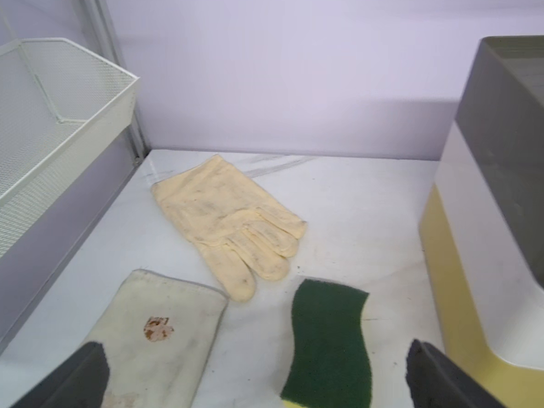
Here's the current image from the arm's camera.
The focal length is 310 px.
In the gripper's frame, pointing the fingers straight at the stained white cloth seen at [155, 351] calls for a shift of 4.0 inches left and 7.4 inches down.
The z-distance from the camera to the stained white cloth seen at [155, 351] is 12.0 inches.
